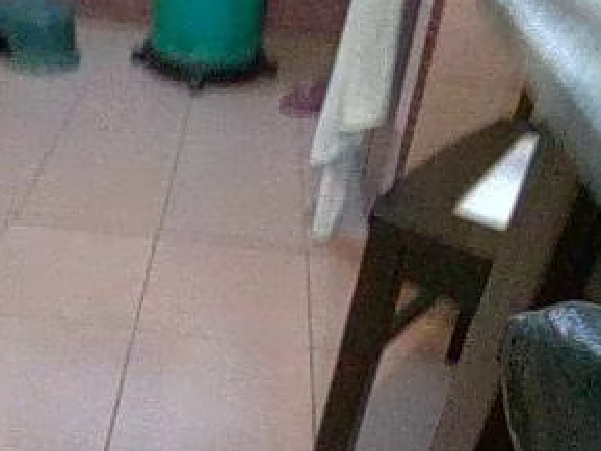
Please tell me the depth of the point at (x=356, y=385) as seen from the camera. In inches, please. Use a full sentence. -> The depth of the point at (x=356, y=385) is 37.6 in.
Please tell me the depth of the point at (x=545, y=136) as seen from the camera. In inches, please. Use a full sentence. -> The depth of the point at (x=545, y=136) is 15.5 in.
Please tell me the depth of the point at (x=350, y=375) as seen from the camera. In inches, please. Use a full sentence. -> The depth of the point at (x=350, y=375) is 37.3 in.
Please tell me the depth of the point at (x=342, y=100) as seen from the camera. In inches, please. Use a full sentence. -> The depth of the point at (x=342, y=100) is 56.7 in.
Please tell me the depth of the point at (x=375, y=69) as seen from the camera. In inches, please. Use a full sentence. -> The depth of the point at (x=375, y=69) is 54.8 in.
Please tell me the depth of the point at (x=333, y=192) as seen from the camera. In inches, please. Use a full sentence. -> The depth of the point at (x=333, y=192) is 62.0 in.
